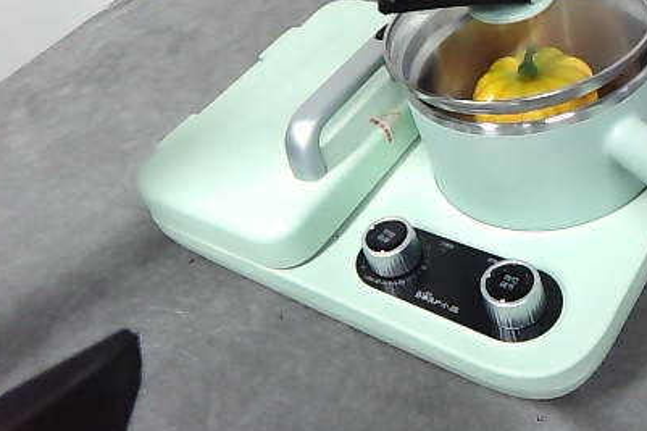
Question: Check whether the end effector's approach axis comes within 4.2 cm of the yellow pumpkin at column 536, row 70. True or false?
Answer: false

Question: How far does the arm still need to advance before the fingertips are even with the yellow pumpkin at column 536, row 70? Report lengths in centimeters. No need to be exact.
Answer: 35 cm

